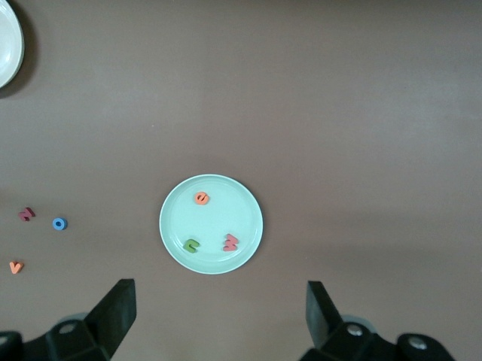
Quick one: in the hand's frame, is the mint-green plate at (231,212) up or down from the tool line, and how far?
down by 4.8 cm
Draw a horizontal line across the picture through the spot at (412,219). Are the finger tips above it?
no
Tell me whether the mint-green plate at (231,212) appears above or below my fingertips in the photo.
above
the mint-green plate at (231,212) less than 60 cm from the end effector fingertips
yes
